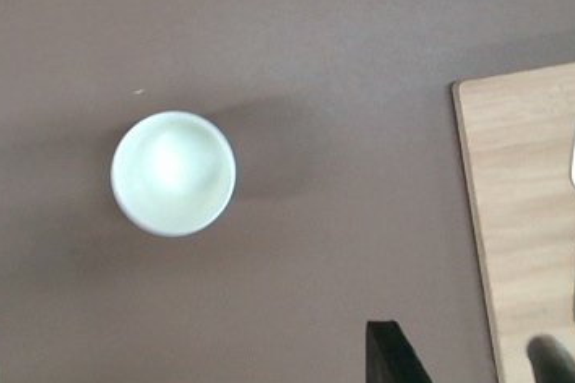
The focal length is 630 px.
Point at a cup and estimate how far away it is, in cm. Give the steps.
Location: (172, 174)
Endpoints: (172, 111), (172, 236)
Apparent size = 236 - 111 = 125 px
True size ≈ 7.9 cm
Distance = focal length * true size / apparent size = 630 * 7.9 / 125 = 39.8 cm
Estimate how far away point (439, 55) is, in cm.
46.0
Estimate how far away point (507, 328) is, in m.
0.448
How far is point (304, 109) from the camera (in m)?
0.466
